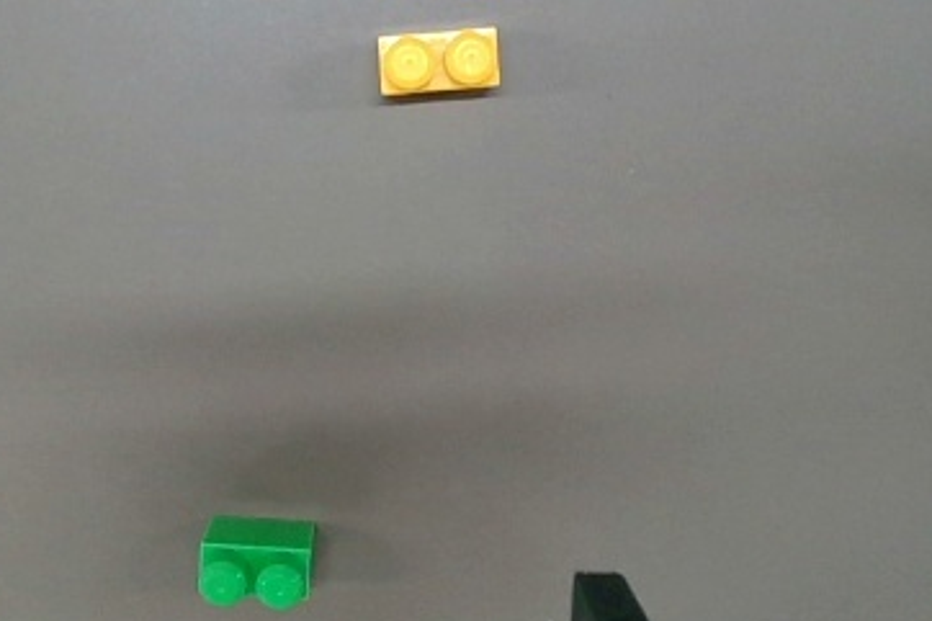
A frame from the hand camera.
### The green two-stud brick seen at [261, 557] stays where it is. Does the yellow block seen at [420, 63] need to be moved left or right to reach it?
left

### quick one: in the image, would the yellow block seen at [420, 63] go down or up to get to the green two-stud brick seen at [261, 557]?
down

